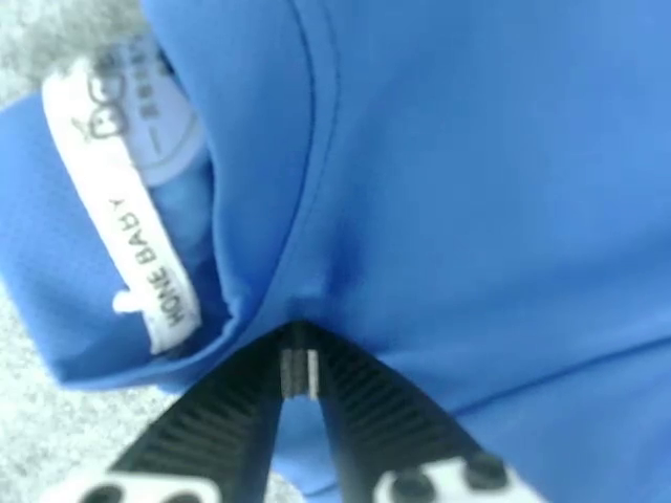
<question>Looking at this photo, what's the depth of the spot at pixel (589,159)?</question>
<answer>12.2 centimeters</answer>
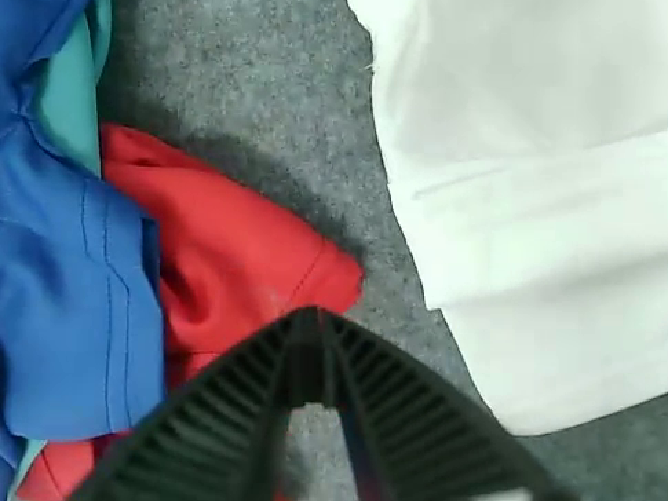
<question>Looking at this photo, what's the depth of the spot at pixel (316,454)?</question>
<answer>24.9 centimeters</answer>
